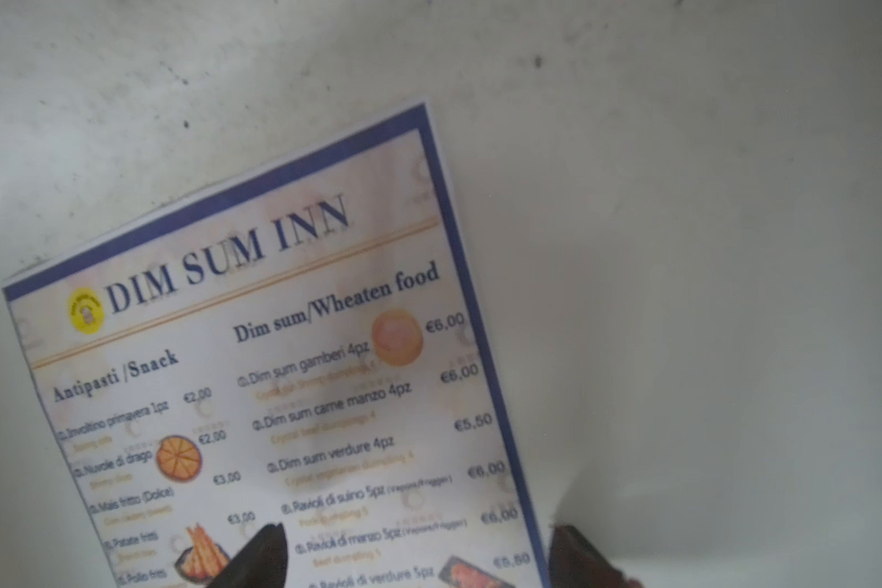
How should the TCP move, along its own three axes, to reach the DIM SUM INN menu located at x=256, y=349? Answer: 44 millimetres to the left, 40 millimetres up, 22 millimetres forward
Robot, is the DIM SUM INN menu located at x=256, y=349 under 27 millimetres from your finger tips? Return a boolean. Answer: false
